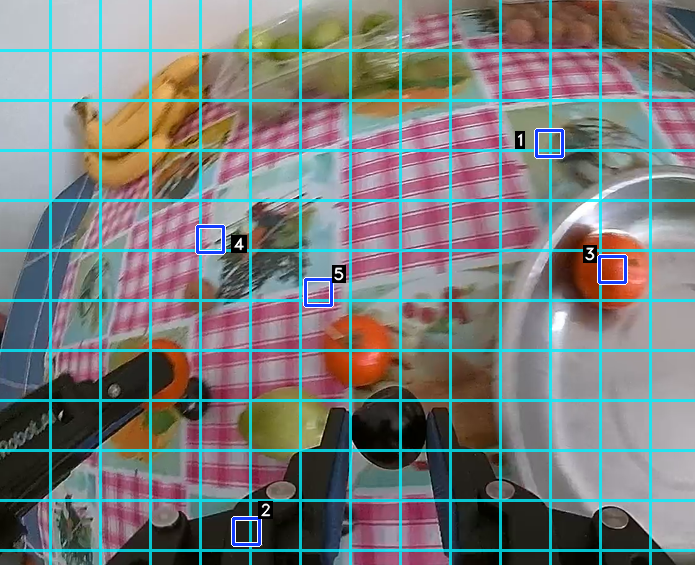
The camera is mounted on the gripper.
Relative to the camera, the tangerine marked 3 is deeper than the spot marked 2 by 3.2 inches.
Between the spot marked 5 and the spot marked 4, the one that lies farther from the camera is the spot marked 4.
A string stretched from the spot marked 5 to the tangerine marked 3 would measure 6.6 inches.
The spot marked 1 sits 8.6 inches from the camera.
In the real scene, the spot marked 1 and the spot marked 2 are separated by 10.4 inches, point to point.
